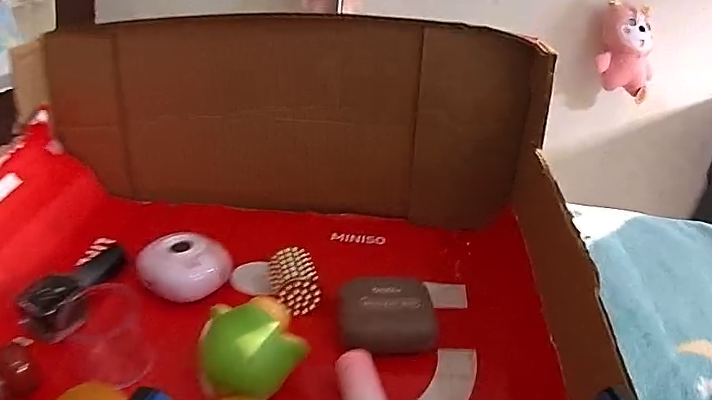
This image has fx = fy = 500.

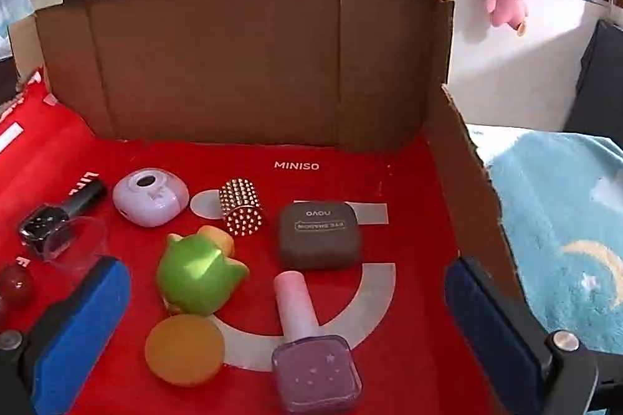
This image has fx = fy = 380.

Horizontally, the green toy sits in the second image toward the left.
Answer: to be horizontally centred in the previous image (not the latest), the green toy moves right.
